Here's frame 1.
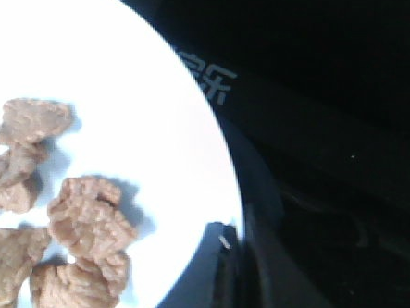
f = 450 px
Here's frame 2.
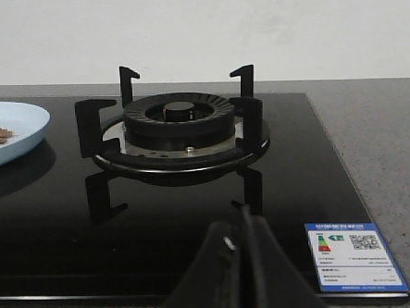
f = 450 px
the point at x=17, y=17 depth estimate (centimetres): 71.1
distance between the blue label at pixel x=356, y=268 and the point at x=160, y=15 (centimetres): 53.9
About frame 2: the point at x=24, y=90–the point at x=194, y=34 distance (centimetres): 27.4
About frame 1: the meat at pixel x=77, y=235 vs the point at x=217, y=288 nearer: point at x=217, y=288
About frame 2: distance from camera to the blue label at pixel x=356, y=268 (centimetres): 25.7
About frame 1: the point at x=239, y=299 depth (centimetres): 9.2
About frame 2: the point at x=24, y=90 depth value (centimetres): 71.3
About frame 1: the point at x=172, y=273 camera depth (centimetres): 13.5
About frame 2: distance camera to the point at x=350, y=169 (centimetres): 39.4
